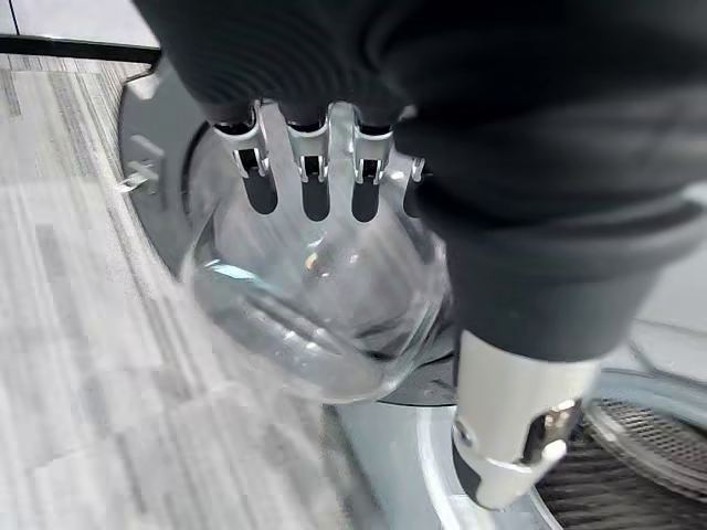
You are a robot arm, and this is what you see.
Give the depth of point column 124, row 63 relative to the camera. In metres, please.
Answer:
The camera is 0.912 m from point column 124, row 63.
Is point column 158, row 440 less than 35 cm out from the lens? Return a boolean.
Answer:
False
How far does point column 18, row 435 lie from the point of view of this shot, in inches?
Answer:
I'd estimate 18.6 in.
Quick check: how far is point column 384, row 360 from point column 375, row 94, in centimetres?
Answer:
Just about 18.6 cm.
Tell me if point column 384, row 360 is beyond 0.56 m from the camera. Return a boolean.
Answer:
False
